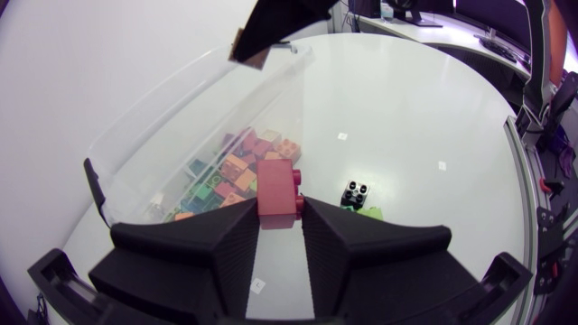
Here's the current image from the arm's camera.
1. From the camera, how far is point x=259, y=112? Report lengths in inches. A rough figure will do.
~7 inches
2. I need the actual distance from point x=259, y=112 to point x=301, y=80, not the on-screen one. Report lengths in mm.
~103 millimeters
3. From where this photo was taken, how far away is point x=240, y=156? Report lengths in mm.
~182 millimeters
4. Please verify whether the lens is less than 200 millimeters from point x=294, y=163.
No
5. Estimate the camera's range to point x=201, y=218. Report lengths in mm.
~62 millimeters
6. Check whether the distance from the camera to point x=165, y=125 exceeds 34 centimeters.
No
